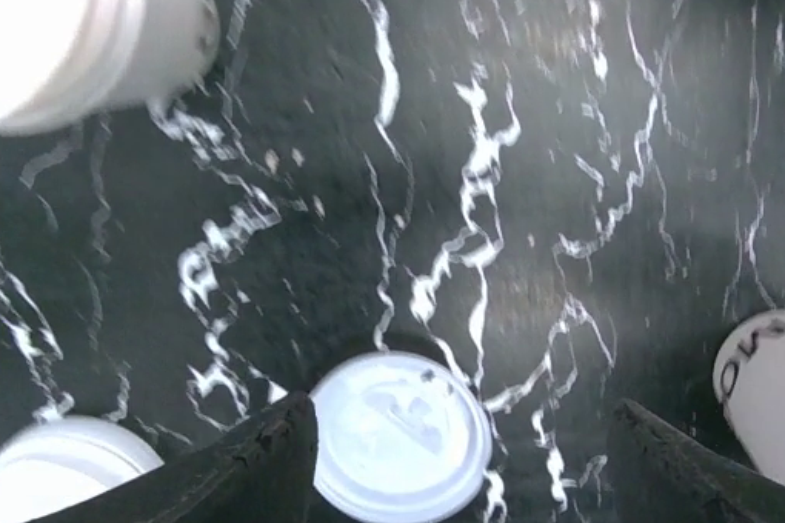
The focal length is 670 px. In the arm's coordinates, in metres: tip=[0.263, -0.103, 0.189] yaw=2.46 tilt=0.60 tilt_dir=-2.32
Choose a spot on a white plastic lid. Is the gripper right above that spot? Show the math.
White plastic lid: pixel (66, 460)
Spot straight below the gripper: (448, 267)
Gap right in the image ~ -0.179 m
Gap up in the image ~ -0.084 m
Image right, in the arm's axes = (cos(yaw), sin(yaw)) = (cos(2.46), sin(2.46)) = (-0.777, 0.630)
Image up, in the arm's axes = (-sin(yaw), cos(yaw)) = (-0.630, -0.777)
Move = gap right * image right + gap up * image up = -0.179 * (-0.777, 0.630) + (-0.084) * (-0.630, -0.777) = (0.192, -0.048) m
Target = tip + move = (0.263, -0.103) + (0.192, -0.048) = (0.455, -0.151) m
Length of the move = sqrt(0.192**2 + (-0.048)**2) = 0.198 m
Lined up (within 0.02 m)? 0.198 >= 0.02, so no
